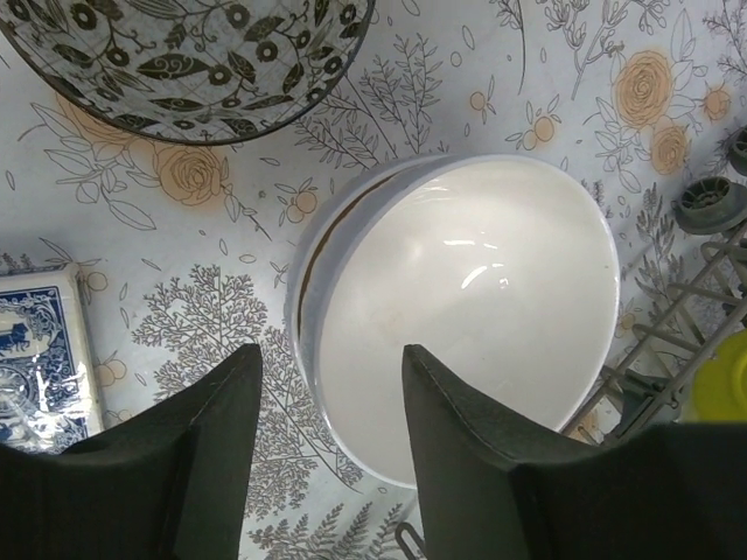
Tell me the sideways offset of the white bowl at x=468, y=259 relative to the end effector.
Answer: right 5.5cm
